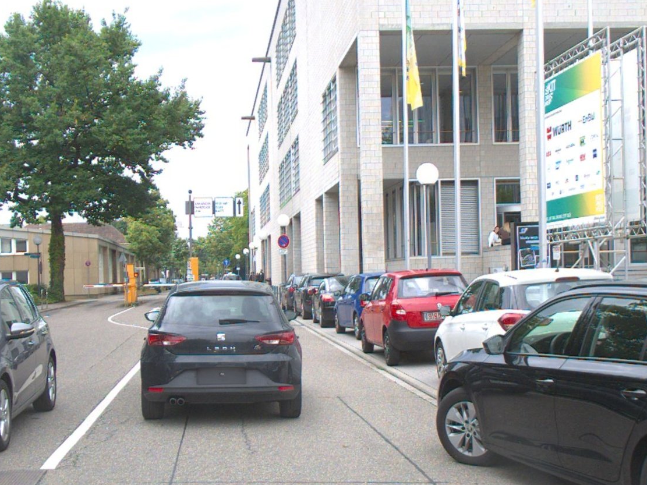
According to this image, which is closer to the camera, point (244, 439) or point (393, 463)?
point (393, 463)

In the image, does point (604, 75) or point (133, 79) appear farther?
point (133, 79)

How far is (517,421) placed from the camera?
22.6ft

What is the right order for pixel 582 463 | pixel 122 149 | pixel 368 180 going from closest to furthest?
pixel 582 463 → pixel 368 180 → pixel 122 149

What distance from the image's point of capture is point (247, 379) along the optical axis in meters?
9.12

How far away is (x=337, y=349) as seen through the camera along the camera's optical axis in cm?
1903

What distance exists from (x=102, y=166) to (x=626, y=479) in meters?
62.5

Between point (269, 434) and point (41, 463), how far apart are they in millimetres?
2288

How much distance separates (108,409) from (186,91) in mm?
56335

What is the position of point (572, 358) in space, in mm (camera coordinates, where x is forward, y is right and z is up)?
(6318, 1650, -738)

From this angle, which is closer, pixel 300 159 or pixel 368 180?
pixel 368 180

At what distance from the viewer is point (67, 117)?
53.1 m

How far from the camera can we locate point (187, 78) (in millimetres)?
57719

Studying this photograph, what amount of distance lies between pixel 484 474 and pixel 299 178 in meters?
48.5

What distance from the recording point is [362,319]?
60.7ft

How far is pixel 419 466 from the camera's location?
24.3 feet

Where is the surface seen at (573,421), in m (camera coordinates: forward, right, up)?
(6.19, 1.63, -1.11)

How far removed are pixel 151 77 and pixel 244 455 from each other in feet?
167

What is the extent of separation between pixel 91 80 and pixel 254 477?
4976cm

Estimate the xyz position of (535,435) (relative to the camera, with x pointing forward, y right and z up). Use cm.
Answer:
(667, 149, -130)

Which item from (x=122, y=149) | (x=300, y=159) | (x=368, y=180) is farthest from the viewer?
(x=122, y=149)

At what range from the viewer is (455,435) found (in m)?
7.79

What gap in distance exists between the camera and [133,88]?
5499cm
